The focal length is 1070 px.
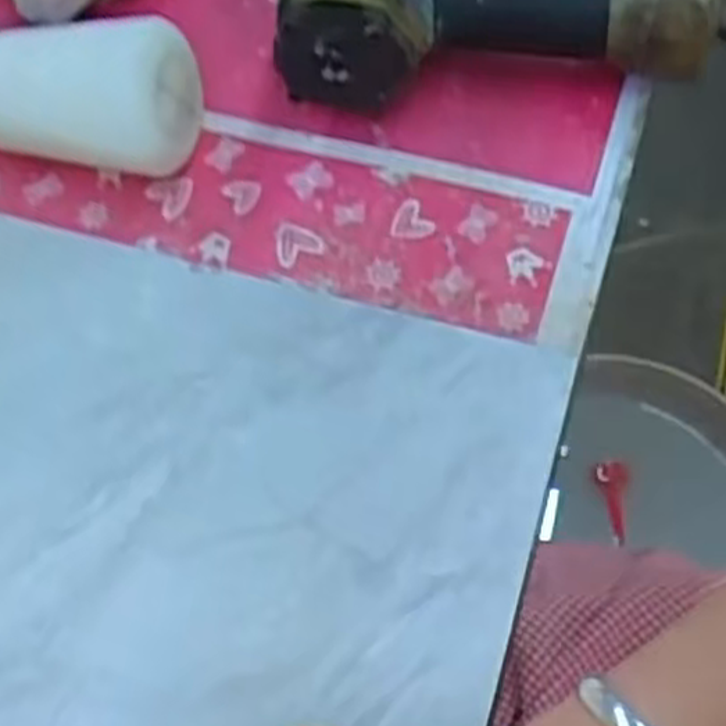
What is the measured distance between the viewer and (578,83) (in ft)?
1.68

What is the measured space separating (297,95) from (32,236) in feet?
0.44

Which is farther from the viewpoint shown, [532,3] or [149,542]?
[532,3]

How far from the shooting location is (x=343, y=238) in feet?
1.60

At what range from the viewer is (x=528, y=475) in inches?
16.73

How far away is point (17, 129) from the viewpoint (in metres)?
0.49

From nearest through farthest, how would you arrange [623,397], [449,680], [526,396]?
[449,680] → [526,396] → [623,397]

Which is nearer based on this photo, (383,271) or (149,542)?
(149,542)

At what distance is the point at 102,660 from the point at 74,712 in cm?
2.1

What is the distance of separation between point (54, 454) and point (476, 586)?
0.584 feet

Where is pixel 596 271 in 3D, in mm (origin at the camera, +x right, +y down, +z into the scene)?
(103, -40, 474)

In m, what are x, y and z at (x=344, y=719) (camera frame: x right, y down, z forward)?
(-0.007, 0.130, 0.384)

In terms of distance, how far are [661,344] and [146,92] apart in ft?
3.17

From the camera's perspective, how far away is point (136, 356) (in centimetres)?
45.2

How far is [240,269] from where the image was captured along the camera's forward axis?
0.48 m

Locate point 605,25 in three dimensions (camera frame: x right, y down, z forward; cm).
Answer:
(11.1, -15.3, 50.1)

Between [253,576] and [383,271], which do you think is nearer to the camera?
[253,576]

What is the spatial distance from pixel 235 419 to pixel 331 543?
2.61 inches

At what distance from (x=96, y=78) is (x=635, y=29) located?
9.41 inches

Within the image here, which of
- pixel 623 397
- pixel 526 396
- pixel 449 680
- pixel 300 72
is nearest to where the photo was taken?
pixel 449 680

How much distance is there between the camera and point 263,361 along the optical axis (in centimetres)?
44.7

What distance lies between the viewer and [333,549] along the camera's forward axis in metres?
0.41

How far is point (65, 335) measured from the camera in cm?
46.0
